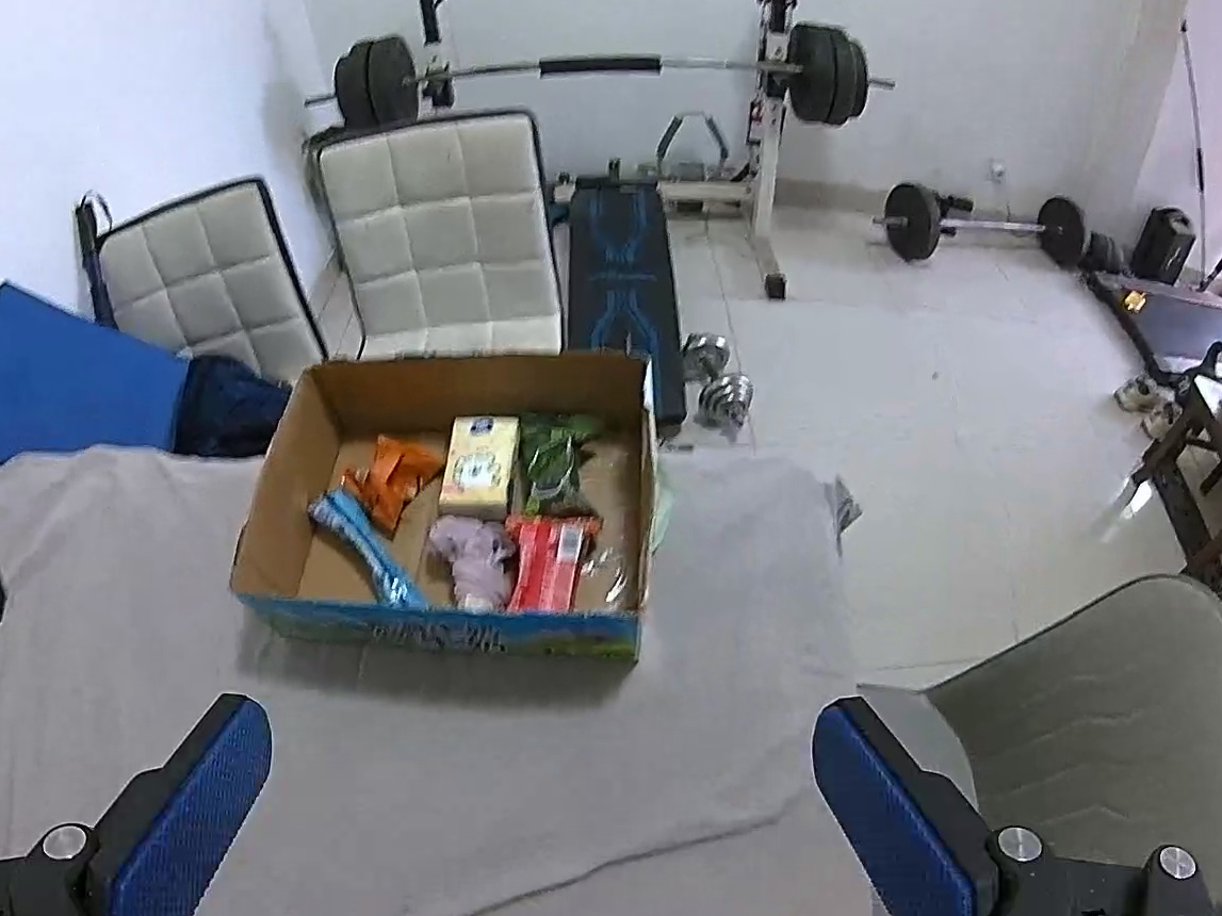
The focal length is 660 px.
Before I do anything, I need to know how wide the cardboard box near (298, 576) is. Reply in plain English.

Approximately 34.4 centimetres.

What depth does the camera see the cardboard box near (298, 576) at? Reply in plain English.

It's 57.5 centimetres away.

